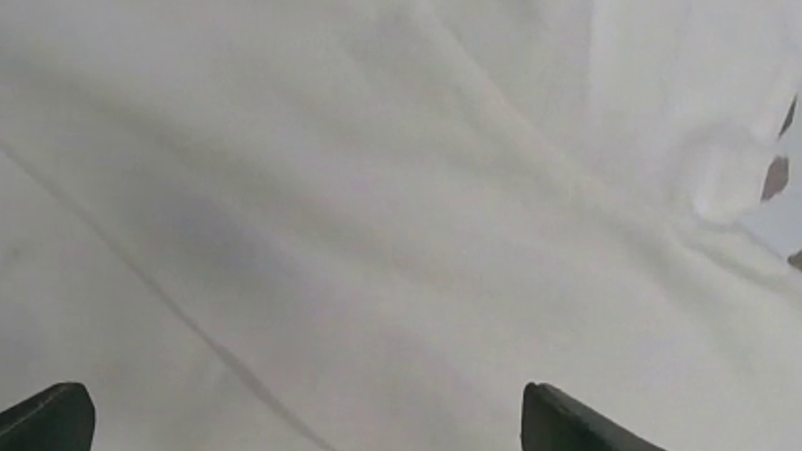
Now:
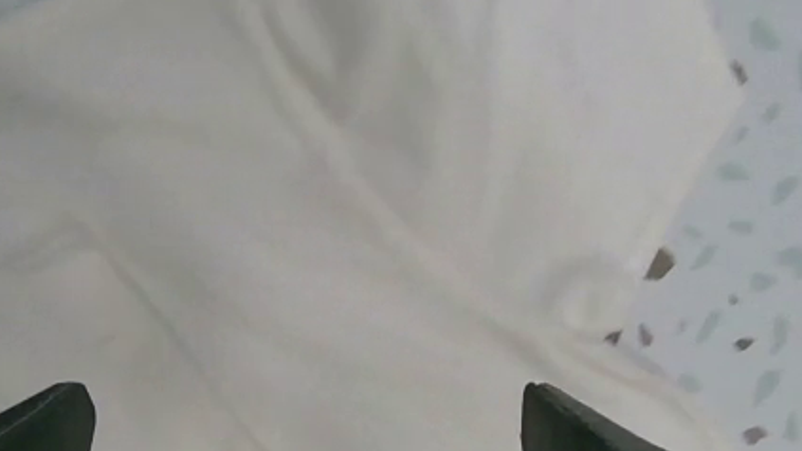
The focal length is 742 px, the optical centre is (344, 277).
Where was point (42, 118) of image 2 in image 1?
out of view
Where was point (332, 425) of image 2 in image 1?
out of view
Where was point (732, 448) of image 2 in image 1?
out of view
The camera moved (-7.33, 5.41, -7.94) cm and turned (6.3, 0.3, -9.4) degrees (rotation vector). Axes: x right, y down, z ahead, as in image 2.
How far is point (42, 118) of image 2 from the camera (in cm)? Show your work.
In image 1: out of view, so can't triangulate
Depth ≈ 25.5 cm
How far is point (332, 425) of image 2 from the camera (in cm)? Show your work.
In image 1: out of view, so can't triangulate
Depth ≈ 29.9 cm
